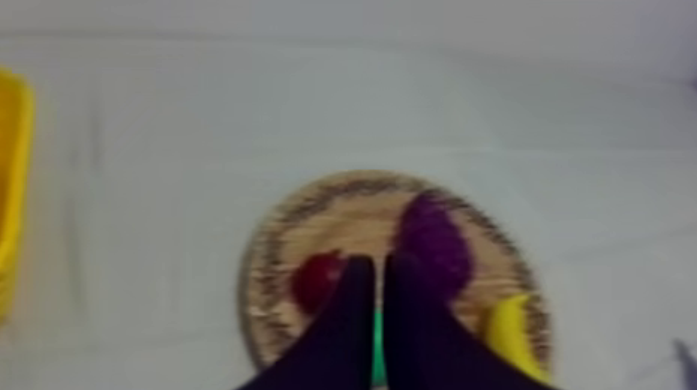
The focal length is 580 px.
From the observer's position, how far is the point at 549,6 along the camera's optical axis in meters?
0.913

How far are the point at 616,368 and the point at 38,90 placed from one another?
74.9 centimetres

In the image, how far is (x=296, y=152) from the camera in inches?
26.88

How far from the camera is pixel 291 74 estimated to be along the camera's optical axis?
0.782 m

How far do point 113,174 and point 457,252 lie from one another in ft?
1.205

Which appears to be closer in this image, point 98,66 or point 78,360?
point 78,360

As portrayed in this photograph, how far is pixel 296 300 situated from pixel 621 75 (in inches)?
37.21

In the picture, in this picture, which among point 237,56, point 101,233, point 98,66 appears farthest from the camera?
point 237,56

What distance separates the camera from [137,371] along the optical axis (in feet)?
1.469

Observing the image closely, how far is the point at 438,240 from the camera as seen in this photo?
59.2 cm

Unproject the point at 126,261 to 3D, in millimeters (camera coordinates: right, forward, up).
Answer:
(-208, 514, -64)

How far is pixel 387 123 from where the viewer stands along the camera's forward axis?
0.772 m

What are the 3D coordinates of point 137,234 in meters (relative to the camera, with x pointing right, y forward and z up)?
(-0.205, 0.537, -0.040)

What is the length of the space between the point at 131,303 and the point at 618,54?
3.353ft

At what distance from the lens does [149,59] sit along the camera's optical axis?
0.707 m

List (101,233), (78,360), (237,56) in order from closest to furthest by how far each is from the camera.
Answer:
(78,360) < (101,233) < (237,56)

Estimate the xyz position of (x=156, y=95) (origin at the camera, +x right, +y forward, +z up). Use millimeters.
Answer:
(-233, 668, 119)

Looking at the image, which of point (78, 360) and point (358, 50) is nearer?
point (78, 360)

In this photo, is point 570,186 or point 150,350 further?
point 570,186

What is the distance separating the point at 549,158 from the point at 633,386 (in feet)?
1.235

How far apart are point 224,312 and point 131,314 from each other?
0.280ft

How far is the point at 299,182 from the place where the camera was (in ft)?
2.142

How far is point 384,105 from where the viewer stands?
0.801 metres
